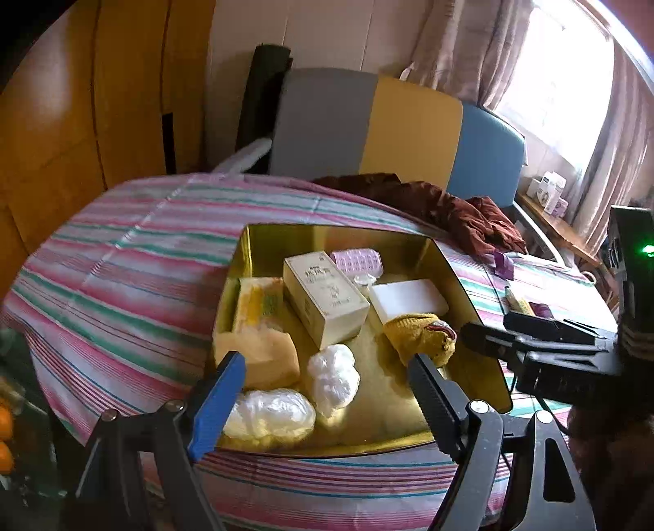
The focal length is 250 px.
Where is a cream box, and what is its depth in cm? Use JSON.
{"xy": [325, 302], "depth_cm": 23.6}
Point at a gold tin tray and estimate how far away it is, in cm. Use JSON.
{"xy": [392, 395], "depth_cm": 23.0}
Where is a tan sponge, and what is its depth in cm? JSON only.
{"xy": [261, 353], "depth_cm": 18.2}
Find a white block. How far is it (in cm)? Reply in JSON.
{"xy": [408, 300], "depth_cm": 30.0}
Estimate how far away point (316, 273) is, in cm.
26.6
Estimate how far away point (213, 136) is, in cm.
112.7
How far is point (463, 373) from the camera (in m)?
0.255
